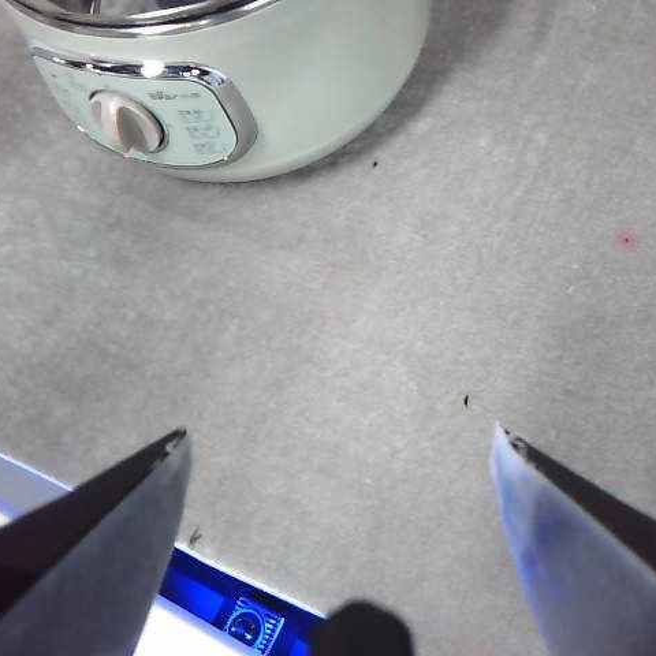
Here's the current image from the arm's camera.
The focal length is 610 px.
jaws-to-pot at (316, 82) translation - 1.8 cm left; 7.4 cm up; 23.4 cm forward
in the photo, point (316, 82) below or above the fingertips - above
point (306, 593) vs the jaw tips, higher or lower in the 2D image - lower
